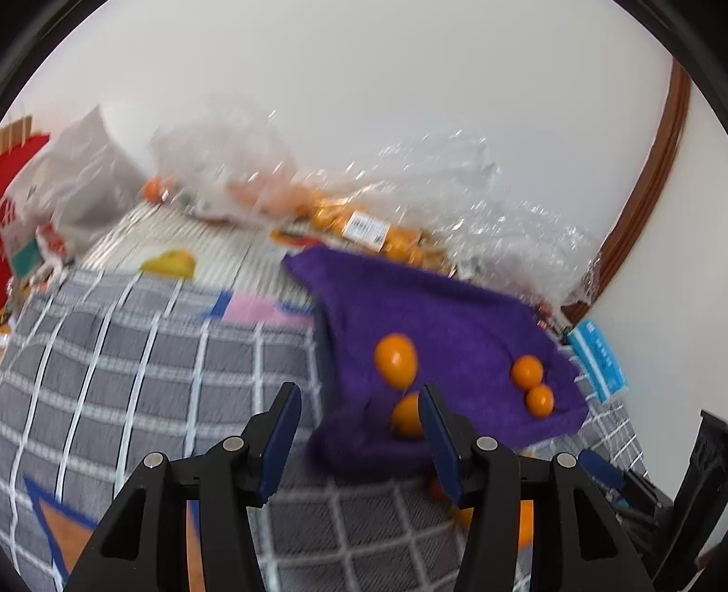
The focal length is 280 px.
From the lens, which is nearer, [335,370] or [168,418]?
[168,418]

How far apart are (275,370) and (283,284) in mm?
104

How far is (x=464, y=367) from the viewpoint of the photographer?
268mm

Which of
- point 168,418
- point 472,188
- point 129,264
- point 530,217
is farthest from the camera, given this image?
point 472,188

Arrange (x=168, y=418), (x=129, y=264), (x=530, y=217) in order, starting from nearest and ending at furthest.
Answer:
(x=168, y=418)
(x=129, y=264)
(x=530, y=217)

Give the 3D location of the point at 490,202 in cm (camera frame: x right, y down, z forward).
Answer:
(19.9, -15.0, 39.7)

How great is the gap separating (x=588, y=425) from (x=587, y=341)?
0.595ft

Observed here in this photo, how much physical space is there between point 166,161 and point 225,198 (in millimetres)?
81

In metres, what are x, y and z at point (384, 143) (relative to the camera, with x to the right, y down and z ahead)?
(0.033, -0.236, 0.390)

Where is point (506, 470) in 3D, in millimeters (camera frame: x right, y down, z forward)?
(39, 46, 59)

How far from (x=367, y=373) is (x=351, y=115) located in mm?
362

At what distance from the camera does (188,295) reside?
20.4cm

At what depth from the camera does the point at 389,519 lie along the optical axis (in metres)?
0.131

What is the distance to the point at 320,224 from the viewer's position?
37.7 centimetres

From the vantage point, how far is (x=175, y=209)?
0.294 metres

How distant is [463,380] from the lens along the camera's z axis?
0.827 feet

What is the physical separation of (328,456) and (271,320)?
0.124 meters

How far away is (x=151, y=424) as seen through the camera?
11.8 centimetres

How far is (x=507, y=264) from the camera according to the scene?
1.291 feet

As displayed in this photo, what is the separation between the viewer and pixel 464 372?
26.2 cm

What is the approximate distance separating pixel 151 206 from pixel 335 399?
33.4cm

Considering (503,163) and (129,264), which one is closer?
(129,264)
